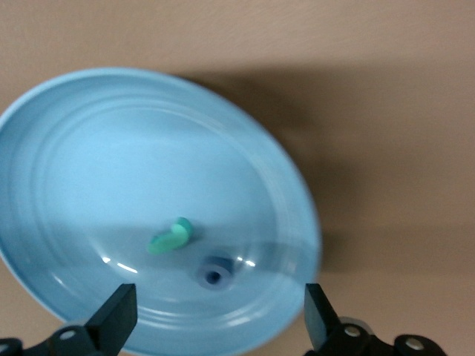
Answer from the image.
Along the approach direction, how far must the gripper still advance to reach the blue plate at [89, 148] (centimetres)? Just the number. 0.9
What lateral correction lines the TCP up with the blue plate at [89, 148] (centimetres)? left 7.7
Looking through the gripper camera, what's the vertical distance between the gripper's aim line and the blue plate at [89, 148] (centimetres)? up 8.1
